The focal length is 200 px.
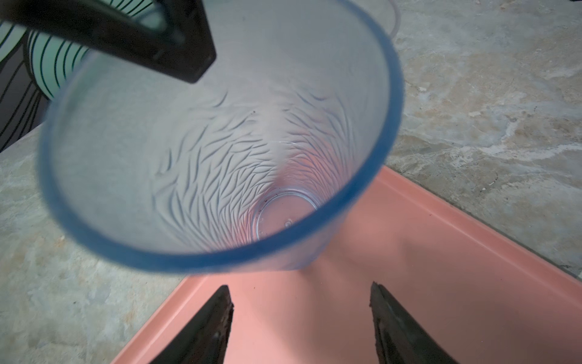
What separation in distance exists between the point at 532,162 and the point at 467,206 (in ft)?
0.242

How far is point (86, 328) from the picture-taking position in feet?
0.524

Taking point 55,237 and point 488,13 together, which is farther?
point 488,13

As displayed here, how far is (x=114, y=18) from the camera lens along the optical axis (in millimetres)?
55

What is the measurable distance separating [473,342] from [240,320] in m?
0.156

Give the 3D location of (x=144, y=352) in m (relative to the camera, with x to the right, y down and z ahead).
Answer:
(-0.110, 0.118, 0.150)

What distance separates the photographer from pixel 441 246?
15.6 centimetres

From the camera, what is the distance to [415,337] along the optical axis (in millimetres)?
64

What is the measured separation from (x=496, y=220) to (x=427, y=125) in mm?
96

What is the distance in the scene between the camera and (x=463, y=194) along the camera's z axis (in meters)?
0.172

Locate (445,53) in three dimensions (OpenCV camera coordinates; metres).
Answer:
(0.179, -0.140, 0.243)

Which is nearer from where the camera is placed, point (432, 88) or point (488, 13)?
point (432, 88)

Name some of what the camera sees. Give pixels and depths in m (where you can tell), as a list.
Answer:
- glass (220,142)
- tray (441,284): 0.146 m

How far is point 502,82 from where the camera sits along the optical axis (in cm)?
21.6

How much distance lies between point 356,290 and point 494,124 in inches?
7.82

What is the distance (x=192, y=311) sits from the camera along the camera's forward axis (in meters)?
0.156

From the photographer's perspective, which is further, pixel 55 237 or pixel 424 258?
pixel 55 237

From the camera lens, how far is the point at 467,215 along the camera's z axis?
0.500 feet
